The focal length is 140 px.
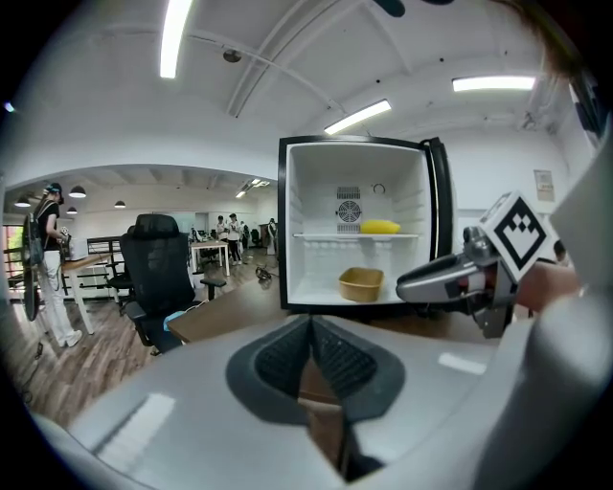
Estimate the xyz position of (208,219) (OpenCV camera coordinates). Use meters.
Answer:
(-3.369, -0.832, 4.254)

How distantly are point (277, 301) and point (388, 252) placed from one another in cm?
46.4

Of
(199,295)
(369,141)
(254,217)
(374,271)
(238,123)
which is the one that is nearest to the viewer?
(369,141)

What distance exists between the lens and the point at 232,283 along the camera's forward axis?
8.438 feet

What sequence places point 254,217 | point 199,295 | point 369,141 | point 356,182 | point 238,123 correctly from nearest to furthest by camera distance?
point 369,141, point 356,182, point 199,295, point 238,123, point 254,217

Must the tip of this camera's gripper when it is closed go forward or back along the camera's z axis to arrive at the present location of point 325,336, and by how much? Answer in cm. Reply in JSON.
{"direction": "back", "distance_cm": 2.3}

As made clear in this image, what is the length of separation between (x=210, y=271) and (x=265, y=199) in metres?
3.262

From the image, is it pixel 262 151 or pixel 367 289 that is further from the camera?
pixel 262 151

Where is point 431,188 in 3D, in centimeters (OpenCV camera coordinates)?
(32.8, -15.1, 30.4)

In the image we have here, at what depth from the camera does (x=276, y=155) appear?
309.2 cm

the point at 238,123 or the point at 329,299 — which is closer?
the point at 329,299

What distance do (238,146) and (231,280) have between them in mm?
2769

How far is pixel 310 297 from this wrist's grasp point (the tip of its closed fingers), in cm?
29.3

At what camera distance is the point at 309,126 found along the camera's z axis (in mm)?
2841

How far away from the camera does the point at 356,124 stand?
249.7 centimetres

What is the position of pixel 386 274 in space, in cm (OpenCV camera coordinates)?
(31.2, 12.0, 53.4)

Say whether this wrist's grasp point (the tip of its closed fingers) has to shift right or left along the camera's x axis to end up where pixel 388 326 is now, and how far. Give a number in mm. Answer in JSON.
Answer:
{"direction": "right", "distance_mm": 194}

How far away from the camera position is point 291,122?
8.895 ft

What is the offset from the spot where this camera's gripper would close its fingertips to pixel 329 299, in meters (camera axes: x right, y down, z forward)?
(0.047, 0.096, 0.266)

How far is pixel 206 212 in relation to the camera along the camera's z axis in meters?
4.189

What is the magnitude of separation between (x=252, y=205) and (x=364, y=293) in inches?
227.70

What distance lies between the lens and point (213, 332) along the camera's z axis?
0.938 ft

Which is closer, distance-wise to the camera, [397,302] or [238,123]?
[397,302]

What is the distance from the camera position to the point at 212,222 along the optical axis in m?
4.377

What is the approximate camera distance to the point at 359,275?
480 millimetres

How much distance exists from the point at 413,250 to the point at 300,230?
0.375 meters

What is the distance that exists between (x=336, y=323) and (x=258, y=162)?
3.474 meters
